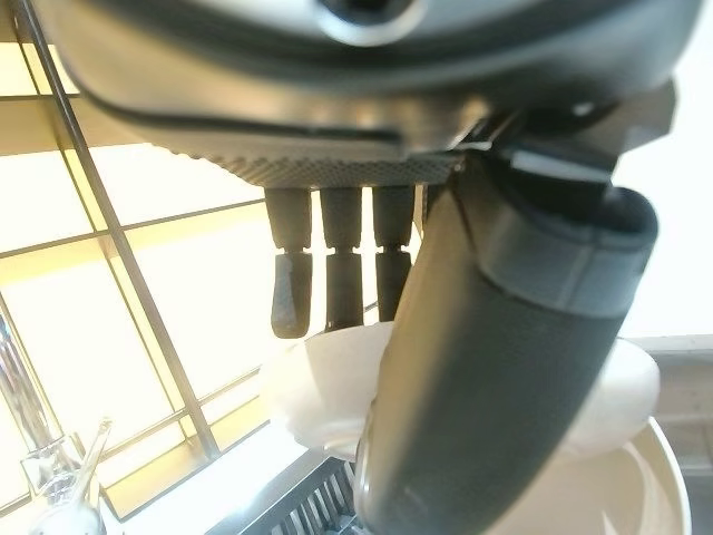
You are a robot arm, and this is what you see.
- Along the viewing direction, how far away is the surface at x=472, y=514, in centimeters? Round it. Number only.
= 9
- Less than 4 centimetres between the lens and the surface at x=523, y=473? Answer yes or no.
= no
- What's the camera's distance to the surface at x=324, y=425, in centimeters? Round it. Number only.
= 11
- Is the surface at x=497, y=136 at a shallower depth than the surface at x=438, y=410? Answer yes or no.
= yes
- The surface at x=87, y=175 — depth, in centimeters? Round it. Number only.
= 44
